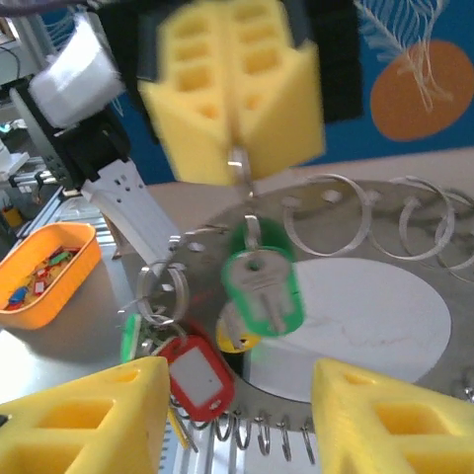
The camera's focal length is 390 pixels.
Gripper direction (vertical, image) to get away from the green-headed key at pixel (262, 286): down.
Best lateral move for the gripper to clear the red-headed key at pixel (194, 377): right.
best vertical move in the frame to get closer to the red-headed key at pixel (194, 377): down
